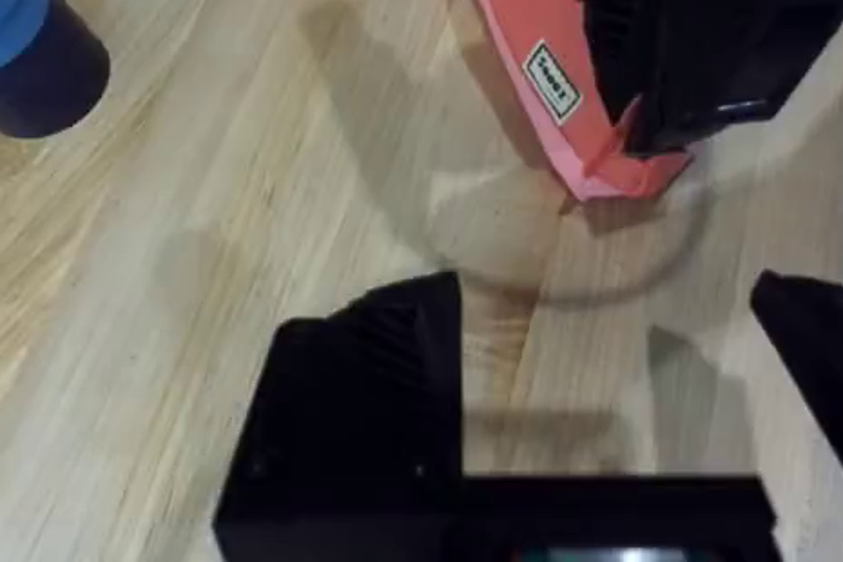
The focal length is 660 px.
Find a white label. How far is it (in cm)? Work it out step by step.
Location: (559, 93)
Edges: (531, 53), (571, 114)
Apparent span = √((571 − 531)² + (114 − 53)²) = 73 px
Real span ≈ 3.7 cm
Depth = focal length × real span / apparent span = 660 × 3.7 / 73 = 33.5 cm
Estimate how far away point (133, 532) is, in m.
0.292
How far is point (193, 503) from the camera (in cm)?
29.5
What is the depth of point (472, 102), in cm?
35.7
